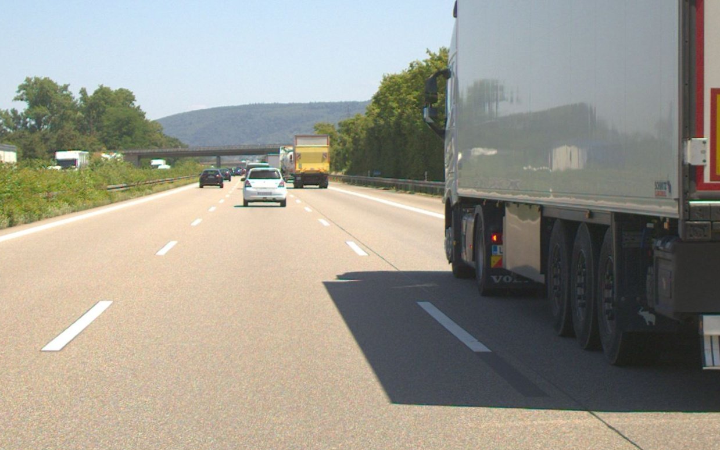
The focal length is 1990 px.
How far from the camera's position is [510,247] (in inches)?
881

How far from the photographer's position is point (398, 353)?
52.7 ft

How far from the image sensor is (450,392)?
44.3 feet

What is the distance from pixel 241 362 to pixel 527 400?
309 centimetres

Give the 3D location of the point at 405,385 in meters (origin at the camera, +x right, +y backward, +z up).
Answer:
(0.31, -13.85, -1.10)

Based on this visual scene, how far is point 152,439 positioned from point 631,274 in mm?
5025

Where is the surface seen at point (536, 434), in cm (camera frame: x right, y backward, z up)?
(101, -1143, -118)

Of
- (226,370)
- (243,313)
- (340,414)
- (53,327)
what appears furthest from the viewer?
(243,313)

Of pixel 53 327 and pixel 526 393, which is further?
pixel 53 327

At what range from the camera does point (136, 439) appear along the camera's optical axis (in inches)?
436

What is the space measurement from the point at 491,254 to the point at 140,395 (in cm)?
1204

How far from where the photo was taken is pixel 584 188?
1652 cm

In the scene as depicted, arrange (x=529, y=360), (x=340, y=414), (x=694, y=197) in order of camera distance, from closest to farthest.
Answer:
(x=694, y=197)
(x=340, y=414)
(x=529, y=360)

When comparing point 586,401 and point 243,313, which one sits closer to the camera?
point 586,401

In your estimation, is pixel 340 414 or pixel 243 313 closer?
pixel 340 414

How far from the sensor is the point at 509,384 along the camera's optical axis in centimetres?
1404

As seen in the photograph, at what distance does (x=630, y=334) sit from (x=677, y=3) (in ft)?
10.1

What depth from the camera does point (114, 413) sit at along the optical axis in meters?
12.2

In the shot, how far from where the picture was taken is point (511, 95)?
70.7 ft

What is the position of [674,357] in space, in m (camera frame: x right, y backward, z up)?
(2.14, -13.67, -0.90)

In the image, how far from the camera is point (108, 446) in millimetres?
10796

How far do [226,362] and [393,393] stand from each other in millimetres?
2330

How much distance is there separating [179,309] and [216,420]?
8834mm
